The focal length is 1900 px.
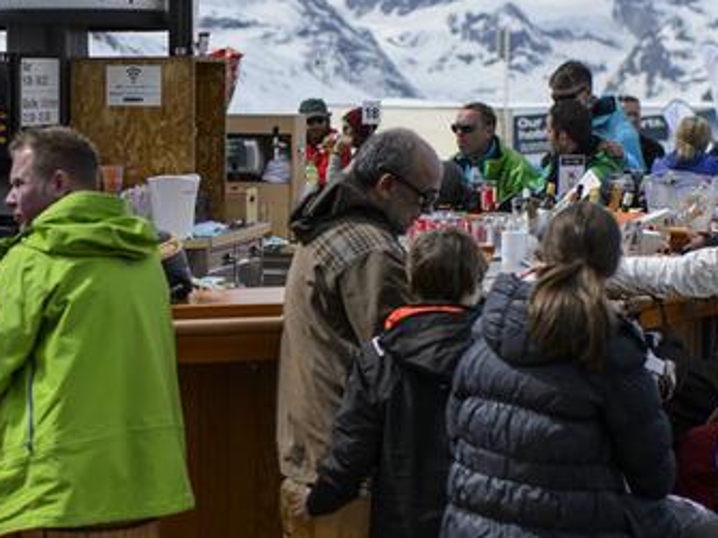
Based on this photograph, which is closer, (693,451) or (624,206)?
(693,451)

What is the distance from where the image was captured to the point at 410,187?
4270 mm

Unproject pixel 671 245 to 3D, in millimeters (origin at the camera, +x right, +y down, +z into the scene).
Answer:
(985, -74, 6224)

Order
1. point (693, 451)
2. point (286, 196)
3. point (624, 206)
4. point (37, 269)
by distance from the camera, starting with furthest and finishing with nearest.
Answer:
point (286, 196) → point (624, 206) → point (693, 451) → point (37, 269)

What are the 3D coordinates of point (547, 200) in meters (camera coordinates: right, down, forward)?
(0.74, -0.27, 7.69)

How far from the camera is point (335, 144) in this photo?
15.9 meters

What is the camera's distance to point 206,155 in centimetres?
814

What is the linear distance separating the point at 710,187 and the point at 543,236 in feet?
9.97

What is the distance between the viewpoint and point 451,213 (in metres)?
6.99

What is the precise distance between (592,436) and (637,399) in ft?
0.38

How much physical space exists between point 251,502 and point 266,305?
535mm

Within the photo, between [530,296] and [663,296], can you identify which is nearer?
[530,296]

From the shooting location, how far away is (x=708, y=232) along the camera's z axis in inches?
255

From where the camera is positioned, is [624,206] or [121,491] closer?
[121,491]

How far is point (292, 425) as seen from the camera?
170 inches

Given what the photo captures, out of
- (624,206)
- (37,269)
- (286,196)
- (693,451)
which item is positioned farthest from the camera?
(286,196)

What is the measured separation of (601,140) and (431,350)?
15.6 ft

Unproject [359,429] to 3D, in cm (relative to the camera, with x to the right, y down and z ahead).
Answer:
(0, 34, 406)

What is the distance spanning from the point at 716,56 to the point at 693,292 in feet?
44.9

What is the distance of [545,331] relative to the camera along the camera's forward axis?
375cm

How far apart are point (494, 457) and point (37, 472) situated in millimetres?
911

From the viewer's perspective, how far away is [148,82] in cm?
769

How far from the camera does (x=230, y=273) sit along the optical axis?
25.8 feet
